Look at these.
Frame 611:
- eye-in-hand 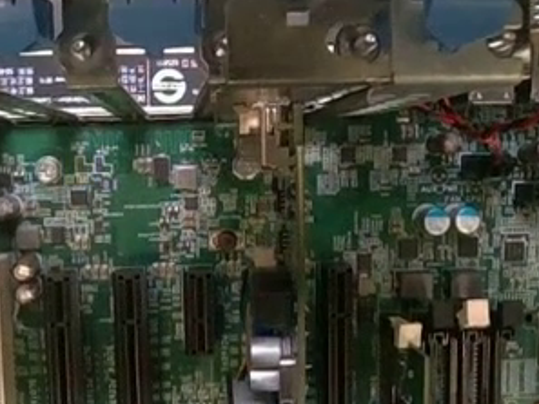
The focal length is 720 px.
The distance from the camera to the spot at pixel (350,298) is 21.3 centimeters.
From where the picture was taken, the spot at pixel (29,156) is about 20.5 centimeters away.
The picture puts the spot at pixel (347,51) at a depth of 10.6 centimeters.
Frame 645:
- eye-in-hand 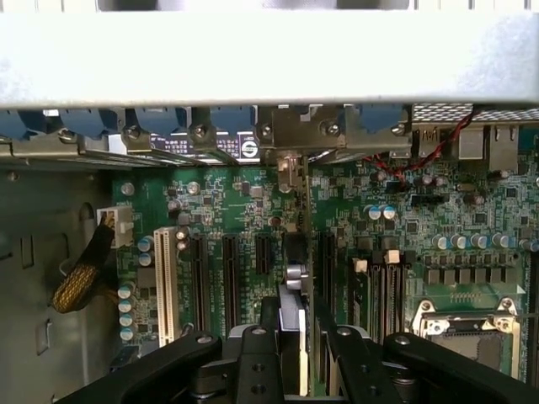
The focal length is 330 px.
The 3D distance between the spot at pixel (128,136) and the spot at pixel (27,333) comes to 11.0 centimeters.
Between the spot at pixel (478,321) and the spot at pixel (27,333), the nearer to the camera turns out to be the spot at pixel (27,333).
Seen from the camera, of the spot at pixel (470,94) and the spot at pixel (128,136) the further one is the spot at pixel (128,136).
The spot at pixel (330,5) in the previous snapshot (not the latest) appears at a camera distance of 10.5 centimeters.
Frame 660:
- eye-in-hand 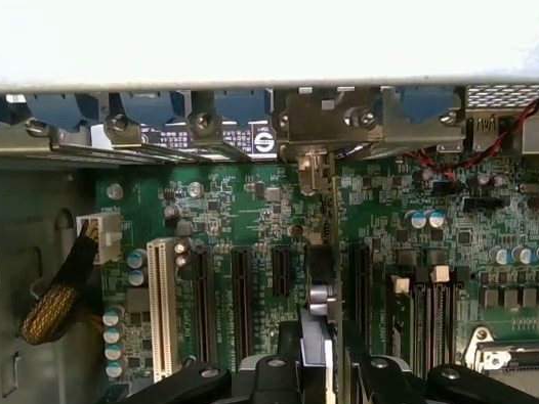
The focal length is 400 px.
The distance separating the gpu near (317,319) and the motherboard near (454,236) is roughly 10.9 centimeters.
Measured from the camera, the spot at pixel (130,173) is 21.1 centimeters away.
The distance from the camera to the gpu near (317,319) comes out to 14.0 centimeters.
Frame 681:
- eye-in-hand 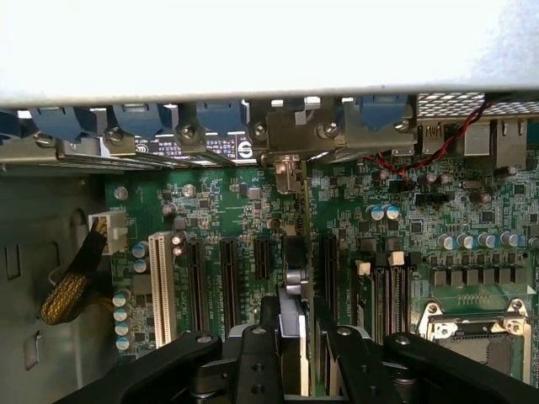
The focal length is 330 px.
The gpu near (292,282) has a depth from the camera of 14.0 centimeters.
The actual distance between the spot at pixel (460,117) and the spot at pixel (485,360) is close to 15.9 centimeters.
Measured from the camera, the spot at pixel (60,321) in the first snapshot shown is 20.0 centimeters away.
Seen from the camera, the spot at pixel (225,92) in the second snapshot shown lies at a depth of 5.9 centimeters.
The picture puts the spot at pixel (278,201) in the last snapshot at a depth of 20.5 centimeters.
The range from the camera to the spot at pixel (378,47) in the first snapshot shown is 10.6 centimeters.
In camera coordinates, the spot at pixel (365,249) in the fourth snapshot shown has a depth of 20.5 centimeters.
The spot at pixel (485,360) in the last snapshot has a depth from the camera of 21.4 centimeters.
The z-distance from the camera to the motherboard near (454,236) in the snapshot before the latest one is 20.9 centimeters.
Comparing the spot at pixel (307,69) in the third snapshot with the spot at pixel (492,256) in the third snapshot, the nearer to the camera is the spot at pixel (307,69) in the third snapshot.
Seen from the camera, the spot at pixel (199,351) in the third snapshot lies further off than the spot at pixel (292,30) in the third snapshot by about 15.3 centimeters.
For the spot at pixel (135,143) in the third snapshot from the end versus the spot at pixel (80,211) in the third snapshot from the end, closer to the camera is the spot at pixel (135,143) in the third snapshot from the end.
